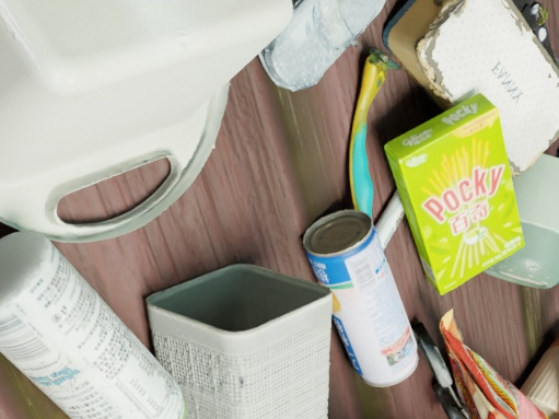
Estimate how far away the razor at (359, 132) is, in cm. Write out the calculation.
Edges: (382, 52), (355, 210)
Real size across the view ≈ 11.8 cm
Size in the image = √((382 - 355)² + (210 - 52)²) = 160 px
Focal length ≈ 1000 px
Depth = focal length · real size / size in the image = 1000 · 11.8 / 160 = 73.8 cm
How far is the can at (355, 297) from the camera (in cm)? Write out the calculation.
Edges: (329, 214), (399, 383)
Real size across the view ≈ 13.7 cm
Size in the image = √((399 - 329)² + (383 - 214)²) = 183 px
Depth = focal length · real size / size in the image = 1000 · 13.7 / 183 = 74.9 cm
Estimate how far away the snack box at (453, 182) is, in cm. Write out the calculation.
Edges: (434, 116), (483, 272)
Real size across the view ≈ 12.8 cm
Size in the image = √((483 - 434)² + (272 - 116)²) = 164 px
Depth = focal length · real size / size in the image = 1000 · 12.8 / 164 = 78.0 cm
